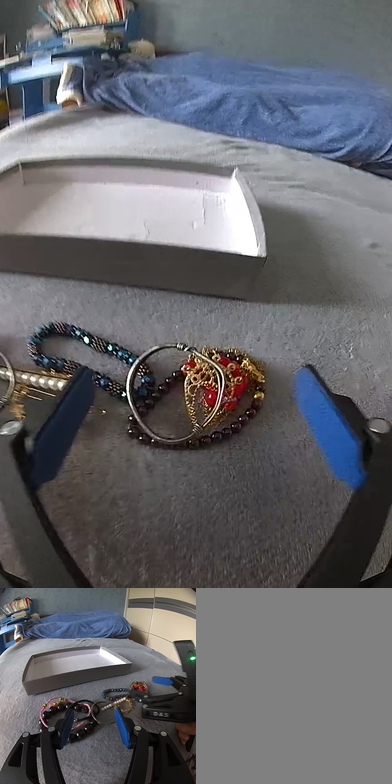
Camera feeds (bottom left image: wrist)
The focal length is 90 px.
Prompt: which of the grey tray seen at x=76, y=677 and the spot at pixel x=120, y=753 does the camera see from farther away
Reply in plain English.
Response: The grey tray seen at x=76, y=677 is deeper.

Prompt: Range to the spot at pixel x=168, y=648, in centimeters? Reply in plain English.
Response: 98.1 cm or so.

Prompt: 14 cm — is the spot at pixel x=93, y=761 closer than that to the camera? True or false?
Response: true

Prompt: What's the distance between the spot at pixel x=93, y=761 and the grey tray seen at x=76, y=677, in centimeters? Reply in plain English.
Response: Approximately 16.0 cm.

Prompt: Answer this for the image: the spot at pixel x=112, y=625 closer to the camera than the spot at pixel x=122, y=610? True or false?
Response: true

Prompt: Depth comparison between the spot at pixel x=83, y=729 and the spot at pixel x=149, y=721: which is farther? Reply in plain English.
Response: The spot at pixel x=149, y=721, it's more distant.

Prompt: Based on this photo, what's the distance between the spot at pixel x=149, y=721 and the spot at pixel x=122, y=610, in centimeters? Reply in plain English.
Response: Looks like 227.6 cm.

